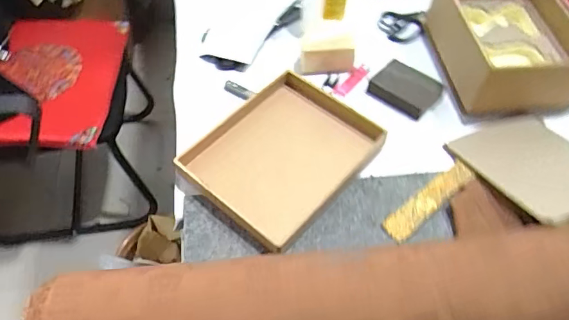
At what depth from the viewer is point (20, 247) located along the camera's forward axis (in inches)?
53.85

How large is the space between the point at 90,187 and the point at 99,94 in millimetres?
258

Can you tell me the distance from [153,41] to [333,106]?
123.3cm

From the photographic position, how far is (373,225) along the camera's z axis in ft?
1.947

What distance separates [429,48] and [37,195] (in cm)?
109.3

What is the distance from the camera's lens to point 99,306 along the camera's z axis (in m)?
0.428

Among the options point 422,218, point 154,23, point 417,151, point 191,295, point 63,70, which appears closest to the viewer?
point 191,295

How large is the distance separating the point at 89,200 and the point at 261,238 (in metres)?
0.930

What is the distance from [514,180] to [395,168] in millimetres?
159

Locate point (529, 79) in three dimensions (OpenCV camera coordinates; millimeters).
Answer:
(325, -107, 633)

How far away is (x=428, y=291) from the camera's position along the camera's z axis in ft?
1.425

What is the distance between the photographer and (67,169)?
4.213 feet

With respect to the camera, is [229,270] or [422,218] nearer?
[229,270]

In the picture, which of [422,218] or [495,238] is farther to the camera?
[422,218]

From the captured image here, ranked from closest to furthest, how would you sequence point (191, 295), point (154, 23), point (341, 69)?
point (191, 295), point (341, 69), point (154, 23)

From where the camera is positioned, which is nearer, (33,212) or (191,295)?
(191,295)

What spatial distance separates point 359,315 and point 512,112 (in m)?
0.419

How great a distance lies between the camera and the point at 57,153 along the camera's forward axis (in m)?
1.240

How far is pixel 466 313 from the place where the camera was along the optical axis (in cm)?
43.1

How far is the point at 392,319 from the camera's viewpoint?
0.423 m

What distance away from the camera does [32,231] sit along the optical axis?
1.363 m

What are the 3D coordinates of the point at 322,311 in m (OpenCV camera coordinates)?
(0.033, 0.134, 0.422)

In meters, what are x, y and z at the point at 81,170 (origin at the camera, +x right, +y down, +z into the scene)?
(-0.540, 0.028, 1.273)
